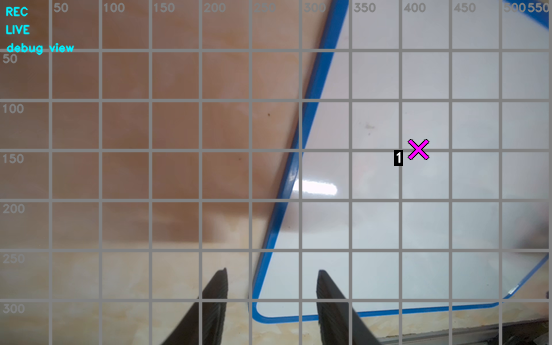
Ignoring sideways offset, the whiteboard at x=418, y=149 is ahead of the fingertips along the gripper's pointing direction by 4 cm.
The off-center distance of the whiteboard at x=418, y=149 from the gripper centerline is 8 cm to the right.
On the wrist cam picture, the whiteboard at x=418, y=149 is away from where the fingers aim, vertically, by 5 cm up.
